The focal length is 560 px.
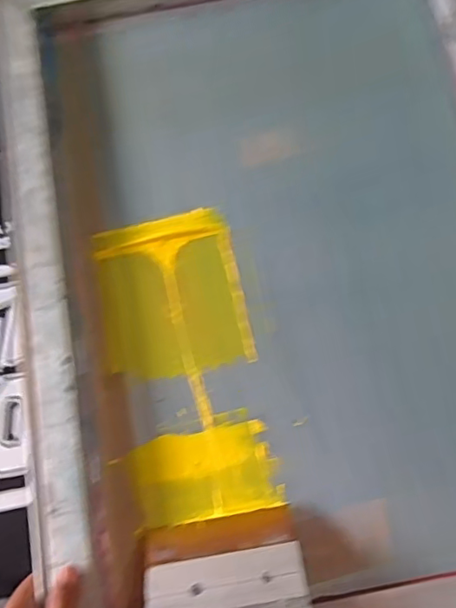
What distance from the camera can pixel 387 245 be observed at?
49.8 cm

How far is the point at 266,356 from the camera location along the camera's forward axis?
1.552ft

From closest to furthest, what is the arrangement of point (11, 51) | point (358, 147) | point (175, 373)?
point (175, 373)
point (358, 147)
point (11, 51)

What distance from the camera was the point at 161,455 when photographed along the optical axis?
44.3 centimetres

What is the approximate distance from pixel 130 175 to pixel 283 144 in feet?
0.48

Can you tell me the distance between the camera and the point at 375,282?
488 millimetres

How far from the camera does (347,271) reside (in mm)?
499

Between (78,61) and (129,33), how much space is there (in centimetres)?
6.1

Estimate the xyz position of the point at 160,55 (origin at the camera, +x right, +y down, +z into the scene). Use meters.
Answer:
(-0.064, -0.236, 0.622)

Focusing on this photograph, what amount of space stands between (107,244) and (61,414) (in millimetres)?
165

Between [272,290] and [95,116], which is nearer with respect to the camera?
[272,290]

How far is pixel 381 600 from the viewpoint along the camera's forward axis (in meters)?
0.35

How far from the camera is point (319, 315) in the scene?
484 millimetres

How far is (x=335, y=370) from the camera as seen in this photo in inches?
18.15

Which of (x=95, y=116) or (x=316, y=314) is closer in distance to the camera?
(x=316, y=314)

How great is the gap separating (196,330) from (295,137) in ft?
0.69

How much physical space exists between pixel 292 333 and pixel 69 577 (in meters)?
0.26

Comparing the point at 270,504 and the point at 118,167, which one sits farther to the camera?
the point at 118,167

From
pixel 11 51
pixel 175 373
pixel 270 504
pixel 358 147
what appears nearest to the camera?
pixel 270 504

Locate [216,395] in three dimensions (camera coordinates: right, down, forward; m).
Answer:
(-0.009, 0.079, 0.461)

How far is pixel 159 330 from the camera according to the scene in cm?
49.2

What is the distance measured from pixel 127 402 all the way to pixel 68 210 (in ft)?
0.61

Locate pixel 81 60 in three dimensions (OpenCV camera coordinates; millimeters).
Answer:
(-142, -229, 618)
